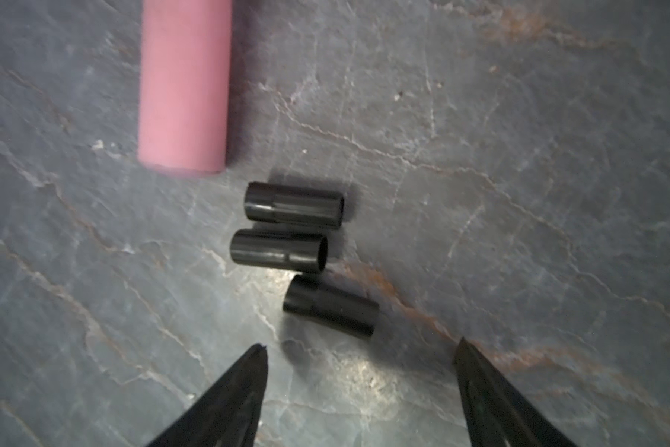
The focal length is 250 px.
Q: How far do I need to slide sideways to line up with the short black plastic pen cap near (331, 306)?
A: 1 centimetre to the left
